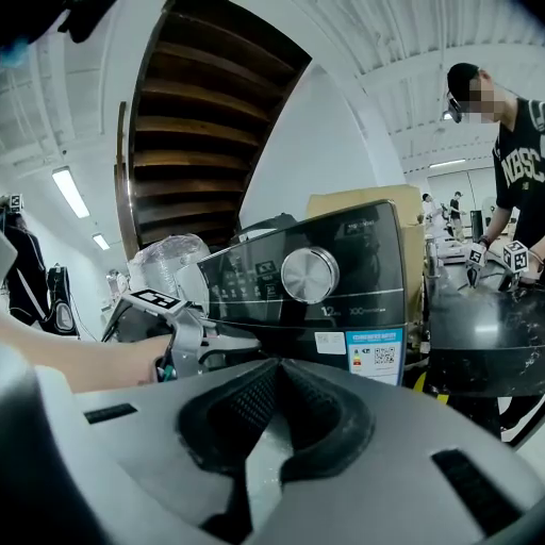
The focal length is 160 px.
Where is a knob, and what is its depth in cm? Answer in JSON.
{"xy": [309, 276], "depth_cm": 17.2}
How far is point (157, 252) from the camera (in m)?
0.77
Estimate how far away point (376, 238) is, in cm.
14.5
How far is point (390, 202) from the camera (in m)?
0.13
